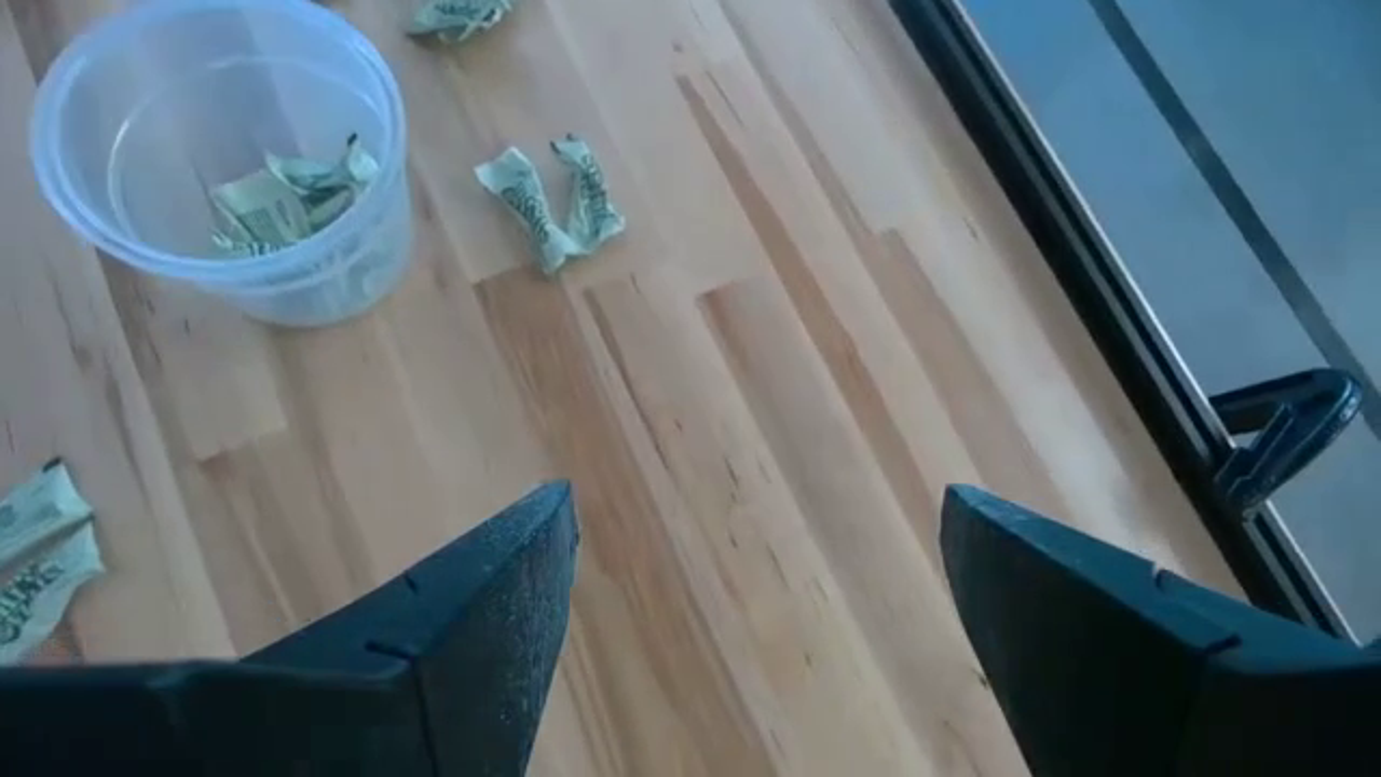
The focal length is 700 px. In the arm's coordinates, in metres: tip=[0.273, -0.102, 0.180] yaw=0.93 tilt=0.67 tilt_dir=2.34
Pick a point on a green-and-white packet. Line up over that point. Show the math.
Green-and-white packet: at (35, 594)
Going straight down, the gripper lands at: (669, 571)
Offset right in the image ≈ -0.226 m
Offset up in the image ≈ -0.013 m
Image right, in the arm's axes = (cos(yaw), sin(yaw)) = (cos(0.93), sin(0.93)) = (0.598, 0.802)
Image up, in the arm's axes = (-sin(yaw), cos(yaw)) = (-0.802, 0.598)
Move = offset right * image right + offset up * image up = -0.226 * (0.598, 0.802) + (-0.013) * (-0.802, 0.598) = (-0.125, -0.189) m
Target = tip + move = (0.273, -0.102) + (-0.125, -0.189) = (0.148, -0.291) m
Distance to move = sqrt((-0.125)^2 + (-0.189)^2) = 0.227 m
Lined up before moving (within 0.02 m)? 0.227 >= 0.02, so no
